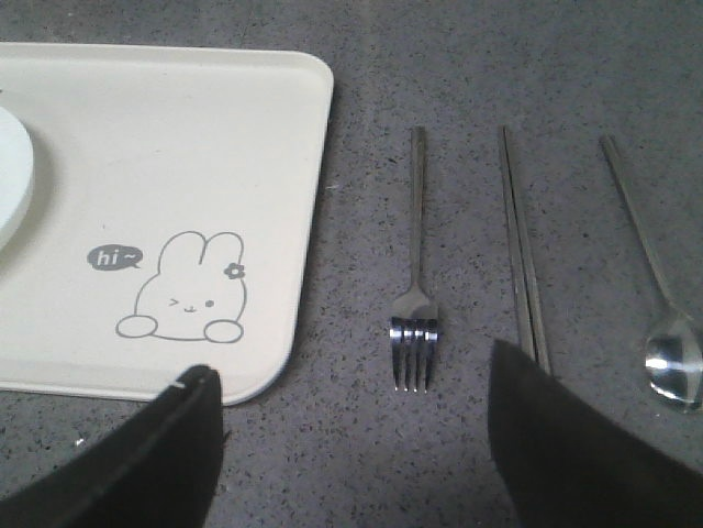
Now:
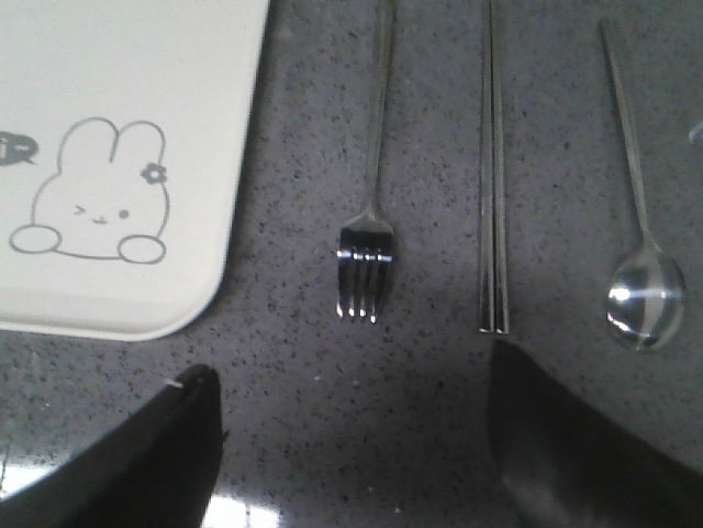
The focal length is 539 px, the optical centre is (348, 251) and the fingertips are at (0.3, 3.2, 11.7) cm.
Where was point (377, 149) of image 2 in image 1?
[418, 242]
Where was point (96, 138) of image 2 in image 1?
[188, 246]
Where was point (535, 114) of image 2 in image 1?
[553, 212]
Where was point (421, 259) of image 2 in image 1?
[465, 333]
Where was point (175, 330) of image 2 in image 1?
[248, 398]
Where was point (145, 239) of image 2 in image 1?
[226, 323]
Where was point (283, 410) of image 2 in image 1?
[348, 473]
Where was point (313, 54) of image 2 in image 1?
[361, 176]
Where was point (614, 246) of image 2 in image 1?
[643, 318]
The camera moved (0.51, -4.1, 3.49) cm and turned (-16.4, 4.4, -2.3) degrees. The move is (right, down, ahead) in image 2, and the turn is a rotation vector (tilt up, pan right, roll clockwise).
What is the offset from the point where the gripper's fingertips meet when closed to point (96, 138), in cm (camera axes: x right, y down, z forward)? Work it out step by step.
Match in image 1: (188, 246)
Lens distortion: small
With the camera's turn undone = (188, 246) rotated by (16.4, -4.4, 2.3) degrees = (136, 77)
Disparity in y = 77 − 138 = -61 px
Pixels from centre = 77 − 251 = -174 px
Depth = (focal length × move down − pixels from centre × move ahead) ÷ disparity = (539 × (-4.1) − (-174) × 3.49) ÷ (-61) = (-2209.9 − (-607.26)) ÷ (-61) = -1602.64 ÷ (-61) = 26.3 cm
Right of the camera ≈ -12.1 cm
Down from the camera ≈ -5.4 cm
From the fingertips = (right, down, depth) − fingertips = (-12.1, -5.4, 26.3) − (0.3, 3.2, 11.7) = (-12.4, -8.6, 14.6) cm
Between the fingers? no
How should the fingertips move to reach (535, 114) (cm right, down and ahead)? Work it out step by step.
Match in image 1: (553, 212)
Lens distortion: small
With the camera's turn undone = (553, 212) rotated by (16.4, -4.4, 2.3) degrees = (522, 60)
Disparity in y = 60 − 114 = -54 px
Pixels from centre = 60 − 251 = -191 px
Depth = (focal length × move down − pixels from centre × move ahead) ÷ disparity = (539 × (-4.1) − (-191) × 3.49) ÷ (-54) = (-2209.9 − (-666.59)) ÷ (-54) = -1543.31 ÷ (-54) = 28.6 cm
Right of the camera ≈ 9.8 cm
Down from the camera ≈ -7.1 cm
From the fingertips = (right, down, depth) − fingertips = (9.8, -7.1, 28.6) − (0.3, 3.2, 11.7) = (9.5, -10.3, 16.9) cm
Between the fingers? no
